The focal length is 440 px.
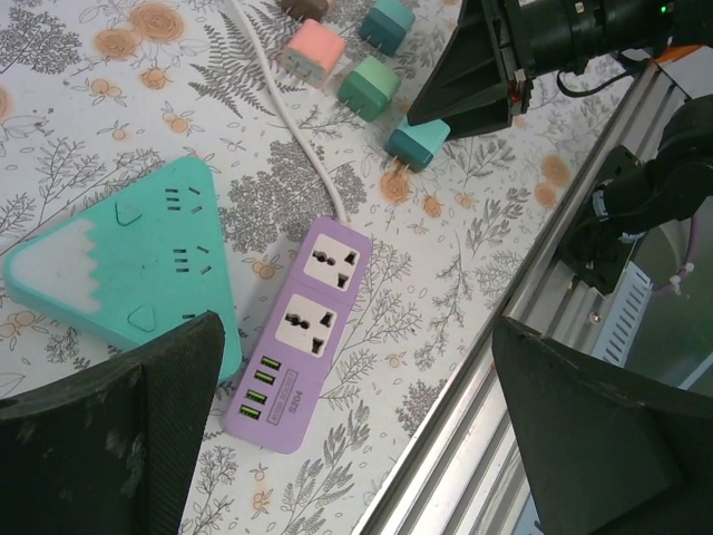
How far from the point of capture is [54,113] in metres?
0.304

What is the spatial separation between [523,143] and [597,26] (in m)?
0.150

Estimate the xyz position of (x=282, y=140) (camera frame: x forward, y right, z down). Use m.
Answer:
(0.363, -0.058, -0.106)

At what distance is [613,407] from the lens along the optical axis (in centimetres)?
7.7

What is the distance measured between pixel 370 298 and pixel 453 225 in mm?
113

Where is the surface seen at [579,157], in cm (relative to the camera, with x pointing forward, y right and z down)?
(49.5, 26.0, -12.6)

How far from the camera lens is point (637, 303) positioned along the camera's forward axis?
451 millimetres

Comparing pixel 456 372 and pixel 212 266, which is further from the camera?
pixel 456 372

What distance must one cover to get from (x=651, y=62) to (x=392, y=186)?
20.26 inches

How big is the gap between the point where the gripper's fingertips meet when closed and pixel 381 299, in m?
0.200

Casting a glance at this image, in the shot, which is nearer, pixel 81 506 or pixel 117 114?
pixel 81 506

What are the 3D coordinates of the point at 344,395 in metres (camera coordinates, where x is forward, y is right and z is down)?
(0.314, -0.005, 0.091)

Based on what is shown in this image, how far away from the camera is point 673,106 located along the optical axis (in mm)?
606

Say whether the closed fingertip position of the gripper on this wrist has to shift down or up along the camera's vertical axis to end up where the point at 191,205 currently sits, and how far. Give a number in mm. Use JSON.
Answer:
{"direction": "up", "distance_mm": 60}

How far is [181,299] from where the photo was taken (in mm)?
261

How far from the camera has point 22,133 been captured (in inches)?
11.52

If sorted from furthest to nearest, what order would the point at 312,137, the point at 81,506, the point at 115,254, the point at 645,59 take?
the point at 645,59 → the point at 312,137 → the point at 115,254 → the point at 81,506

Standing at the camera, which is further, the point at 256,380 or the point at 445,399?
the point at 445,399

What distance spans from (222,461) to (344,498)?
0.281 ft

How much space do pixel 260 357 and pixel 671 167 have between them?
376mm

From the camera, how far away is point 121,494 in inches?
3.44

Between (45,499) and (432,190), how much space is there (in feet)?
1.223

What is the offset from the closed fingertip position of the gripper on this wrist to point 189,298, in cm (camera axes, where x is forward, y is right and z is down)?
(11.5, -10.0, -0.1)

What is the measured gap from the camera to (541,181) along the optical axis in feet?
1.507

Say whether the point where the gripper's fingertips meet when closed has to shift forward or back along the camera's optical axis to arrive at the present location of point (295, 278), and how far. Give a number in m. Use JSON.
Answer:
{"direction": "forward", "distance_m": 0.146}

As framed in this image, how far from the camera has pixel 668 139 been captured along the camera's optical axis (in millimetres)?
377

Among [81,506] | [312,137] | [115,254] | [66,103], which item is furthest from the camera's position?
[312,137]
